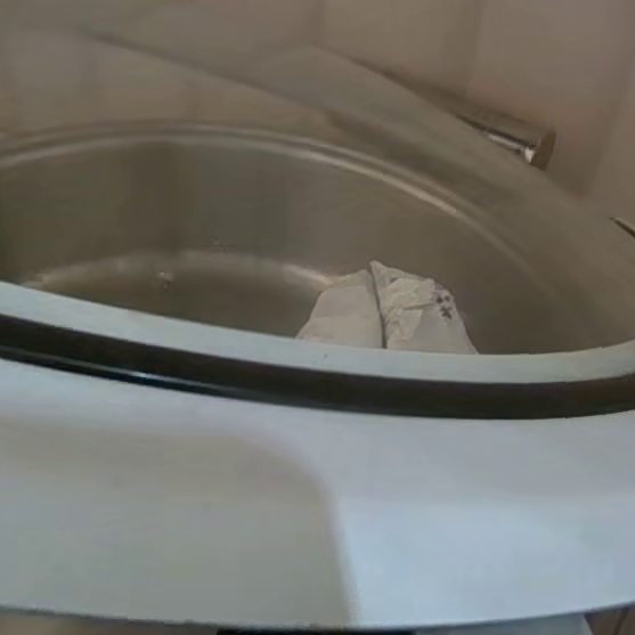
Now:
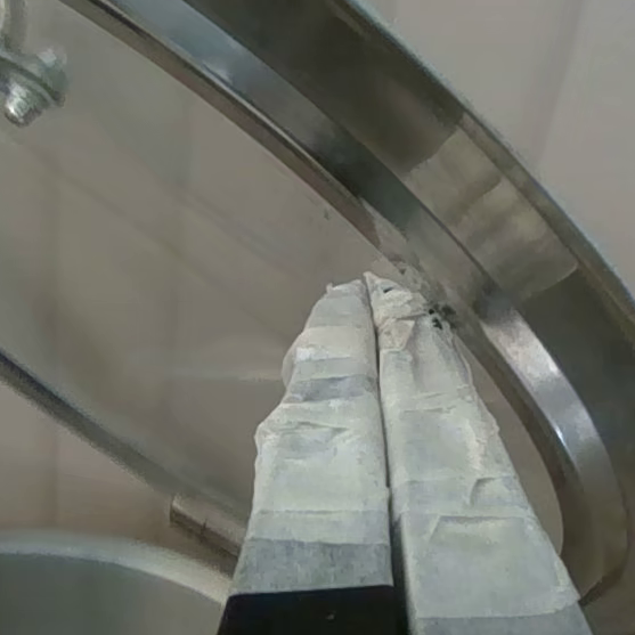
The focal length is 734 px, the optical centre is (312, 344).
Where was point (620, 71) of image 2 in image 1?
out of view
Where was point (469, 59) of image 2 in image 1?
out of view
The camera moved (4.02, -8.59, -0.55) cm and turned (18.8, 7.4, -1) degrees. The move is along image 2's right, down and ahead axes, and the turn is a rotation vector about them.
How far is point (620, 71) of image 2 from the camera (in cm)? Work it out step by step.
In image 1: out of view, so can't triangulate
Depth by eye ≈ 28.2 cm
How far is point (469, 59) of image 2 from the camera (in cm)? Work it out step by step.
In image 1: out of view, so can't triangulate
Depth by eye ≈ 29.9 cm
